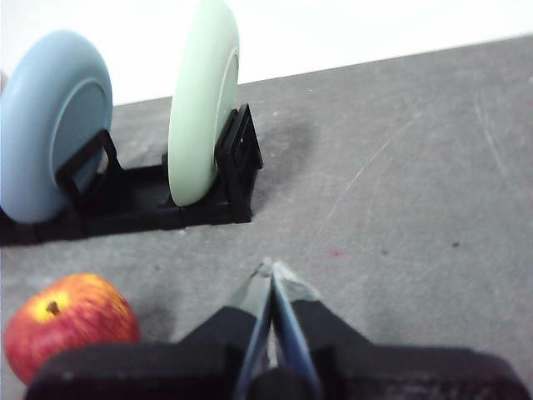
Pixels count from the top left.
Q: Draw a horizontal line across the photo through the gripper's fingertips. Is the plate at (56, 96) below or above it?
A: Above.
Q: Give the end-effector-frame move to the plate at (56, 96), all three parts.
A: Left 7.3 inches, then up 1.5 inches, then forward 8.7 inches.
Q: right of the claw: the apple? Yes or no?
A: No.
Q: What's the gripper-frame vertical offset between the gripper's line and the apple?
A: Down 2.7 inches.
